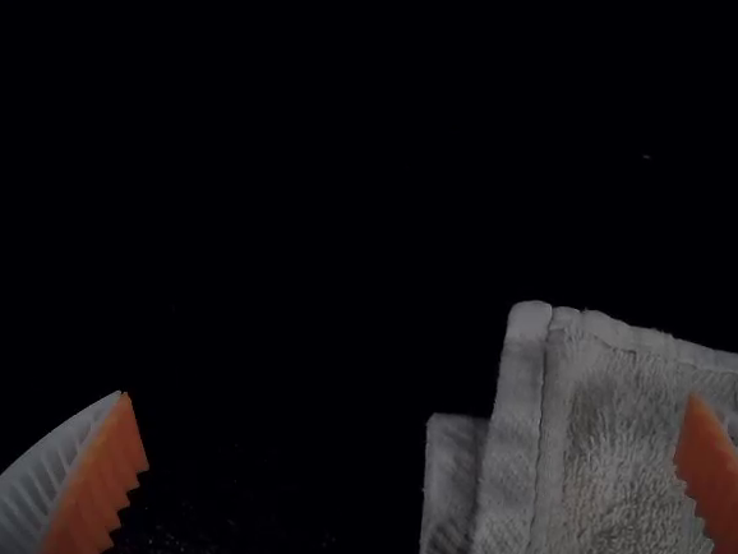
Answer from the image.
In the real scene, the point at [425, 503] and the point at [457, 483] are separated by 1.0 cm, point to point.
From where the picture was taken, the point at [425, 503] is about 17.8 cm away.
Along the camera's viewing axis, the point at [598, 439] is 18.2 cm out.
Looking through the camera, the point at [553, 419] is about 17.9 cm away.
